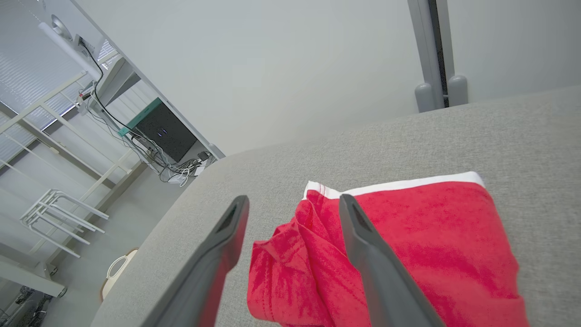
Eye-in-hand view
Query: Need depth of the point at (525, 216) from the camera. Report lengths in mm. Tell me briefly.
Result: In camera coordinates, the point at (525, 216) has a depth of 153 millimetres.
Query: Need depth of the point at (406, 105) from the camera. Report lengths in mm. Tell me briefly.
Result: In camera coordinates, the point at (406, 105) has a depth of 622 millimetres.
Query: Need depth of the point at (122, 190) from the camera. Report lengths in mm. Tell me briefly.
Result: In camera coordinates, the point at (122, 190) has a depth of 2783 millimetres.
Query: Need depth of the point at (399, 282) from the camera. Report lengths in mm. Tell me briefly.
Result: In camera coordinates, the point at (399, 282) has a depth of 63 millimetres.
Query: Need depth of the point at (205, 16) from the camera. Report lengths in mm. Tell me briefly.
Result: In camera coordinates, the point at (205, 16) has a depth of 641 millimetres.
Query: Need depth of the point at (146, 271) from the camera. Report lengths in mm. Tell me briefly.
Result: In camera coordinates, the point at (146, 271) has a depth of 394 millimetres.
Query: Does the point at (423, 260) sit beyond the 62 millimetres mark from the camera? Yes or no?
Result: yes
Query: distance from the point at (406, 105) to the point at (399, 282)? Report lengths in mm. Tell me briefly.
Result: The distance separating the point at (406, 105) and the point at (399, 282) is roughly 675 millimetres.
